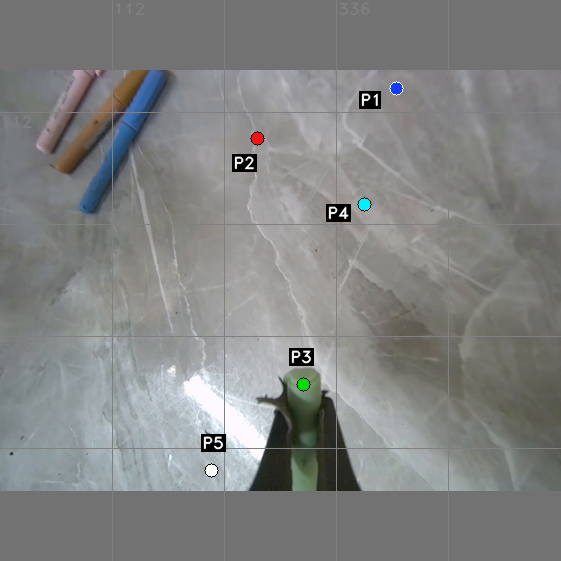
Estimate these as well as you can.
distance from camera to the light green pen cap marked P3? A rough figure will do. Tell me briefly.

About 3 inches.

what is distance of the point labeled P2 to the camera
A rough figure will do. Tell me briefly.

Its depth is about 8 inches.

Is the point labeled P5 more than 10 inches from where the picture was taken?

no

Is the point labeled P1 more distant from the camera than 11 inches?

no

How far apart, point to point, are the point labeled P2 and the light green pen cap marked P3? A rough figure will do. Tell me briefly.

Best guess: 8 inches.

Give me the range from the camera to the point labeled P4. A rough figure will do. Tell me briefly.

Roughly 7 inches.

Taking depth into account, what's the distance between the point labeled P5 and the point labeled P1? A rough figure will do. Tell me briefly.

It comes to 13 inches.

